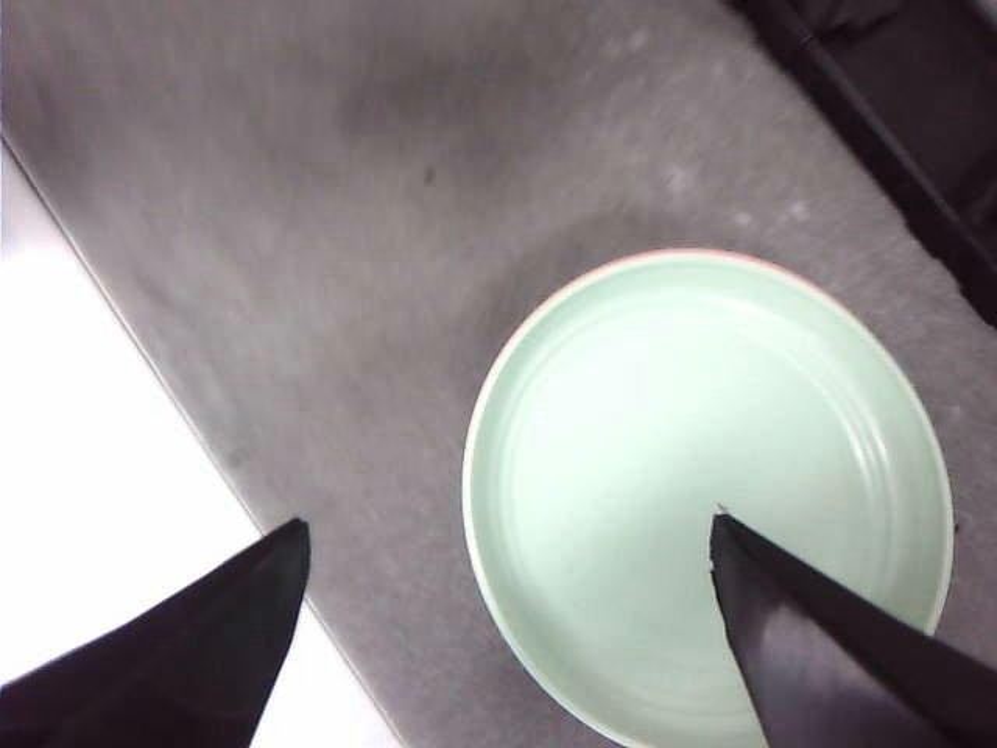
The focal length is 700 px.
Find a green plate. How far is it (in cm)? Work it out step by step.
Pixel: (703, 466)
Edge pixels: (500, 631), (892, 359)
Span in pixels = sqrt((892 - 500)^2 + (631 - 359)^2) = 477 px
Real span: about 20.2 cm
Distance = focal length * real span / span in pixels = 700 * 20.2 / 477 = 29.6 cm
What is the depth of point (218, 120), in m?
0.34
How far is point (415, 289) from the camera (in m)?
0.33
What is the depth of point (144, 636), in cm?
8.3
